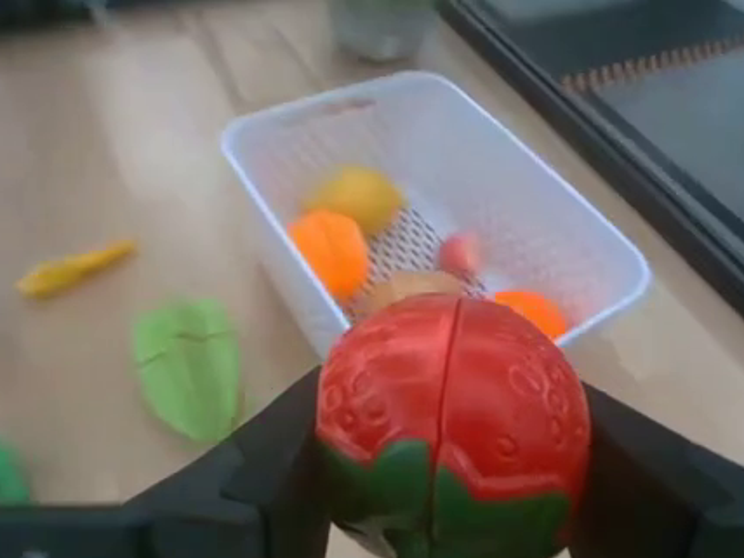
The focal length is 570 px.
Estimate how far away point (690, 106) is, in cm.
212.1
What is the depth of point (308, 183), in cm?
35.2
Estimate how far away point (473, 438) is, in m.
0.071
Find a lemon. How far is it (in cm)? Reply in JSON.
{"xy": [358, 193], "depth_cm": 34.0}
